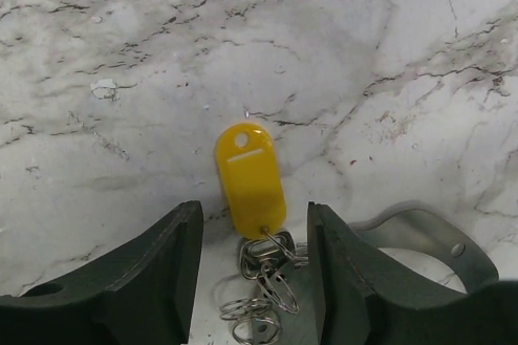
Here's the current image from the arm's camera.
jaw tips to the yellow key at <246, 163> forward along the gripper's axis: 0.017 m
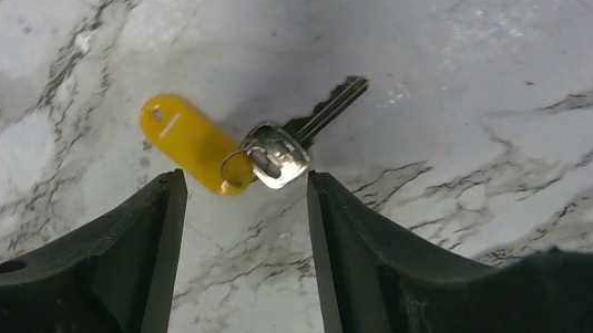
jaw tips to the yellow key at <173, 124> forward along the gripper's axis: 0.023 m
